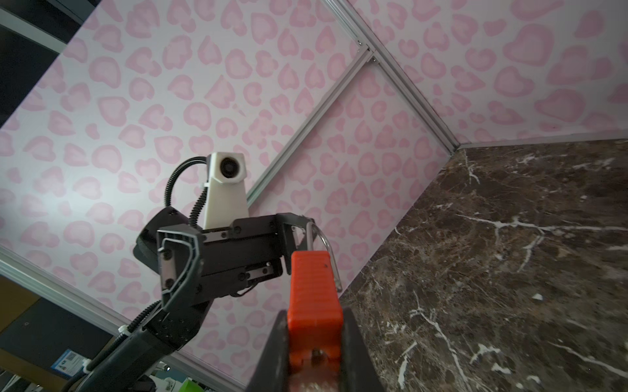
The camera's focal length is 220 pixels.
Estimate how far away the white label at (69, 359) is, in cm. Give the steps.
Physical size ≈ 6.5 cm
Edges: (63, 373), (73, 352)
Size in pixels = √((73 − 63)² + (373 − 352)²) = 23 px
Distance from the camera = focal length × physical size ÷ size in pixels = 220 × 6.5 ÷ 23 = 62.2 cm
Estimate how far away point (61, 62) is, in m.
0.53
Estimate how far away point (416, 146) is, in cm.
72.5
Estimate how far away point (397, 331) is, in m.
0.45
